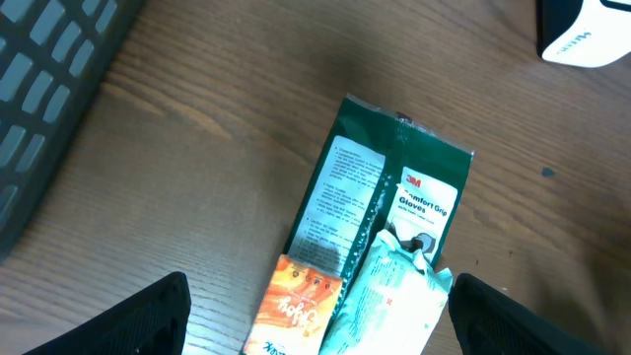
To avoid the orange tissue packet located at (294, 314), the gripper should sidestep right.
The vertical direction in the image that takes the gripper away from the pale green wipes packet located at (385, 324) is up.
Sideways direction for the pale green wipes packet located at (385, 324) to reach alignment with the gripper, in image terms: left.
